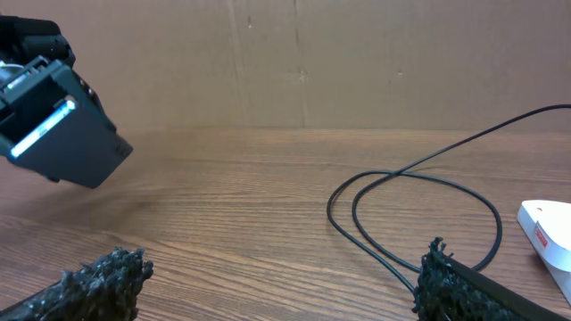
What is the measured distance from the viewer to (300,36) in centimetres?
56.7

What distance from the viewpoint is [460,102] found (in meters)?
0.531

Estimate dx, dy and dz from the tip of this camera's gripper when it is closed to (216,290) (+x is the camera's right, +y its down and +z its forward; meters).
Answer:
(-0.071, 0.104, 0.212)

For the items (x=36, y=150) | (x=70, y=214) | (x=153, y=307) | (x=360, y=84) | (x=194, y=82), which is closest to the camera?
(x=36, y=150)

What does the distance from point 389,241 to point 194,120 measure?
57.0 cm

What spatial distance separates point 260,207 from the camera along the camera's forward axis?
1.380 feet

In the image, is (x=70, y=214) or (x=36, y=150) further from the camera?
(x=70, y=214)

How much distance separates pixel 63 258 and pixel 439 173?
54.2cm

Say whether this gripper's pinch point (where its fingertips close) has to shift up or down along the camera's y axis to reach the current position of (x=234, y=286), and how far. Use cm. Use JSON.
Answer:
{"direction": "down", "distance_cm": 10.1}

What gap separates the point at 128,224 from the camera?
427 mm

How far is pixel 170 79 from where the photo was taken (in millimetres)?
707

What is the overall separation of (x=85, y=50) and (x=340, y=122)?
2.240 feet

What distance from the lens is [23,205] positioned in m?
0.518

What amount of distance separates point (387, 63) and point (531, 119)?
268mm

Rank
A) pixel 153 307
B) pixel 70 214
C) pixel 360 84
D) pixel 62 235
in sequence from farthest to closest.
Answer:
pixel 360 84 → pixel 70 214 → pixel 62 235 → pixel 153 307

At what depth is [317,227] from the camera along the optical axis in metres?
0.370

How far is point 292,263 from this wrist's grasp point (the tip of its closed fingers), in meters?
0.245

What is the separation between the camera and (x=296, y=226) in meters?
0.377

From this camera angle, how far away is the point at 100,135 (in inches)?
12.60

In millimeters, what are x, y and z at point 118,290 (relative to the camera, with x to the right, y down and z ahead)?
(-47, 37, 81)

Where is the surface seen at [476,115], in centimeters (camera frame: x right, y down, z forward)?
(36.0, -8.2, 53.3)

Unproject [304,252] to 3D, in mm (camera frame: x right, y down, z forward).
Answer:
(25, 108, 336)

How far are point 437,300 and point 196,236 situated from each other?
0.345 meters

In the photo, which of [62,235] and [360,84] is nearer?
[62,235]

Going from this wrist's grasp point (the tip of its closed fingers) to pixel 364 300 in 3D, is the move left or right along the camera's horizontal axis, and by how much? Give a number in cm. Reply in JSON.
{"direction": "right", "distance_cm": 7.8}

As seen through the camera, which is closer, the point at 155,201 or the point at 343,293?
the point at 343,293

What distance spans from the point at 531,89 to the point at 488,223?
0.303m
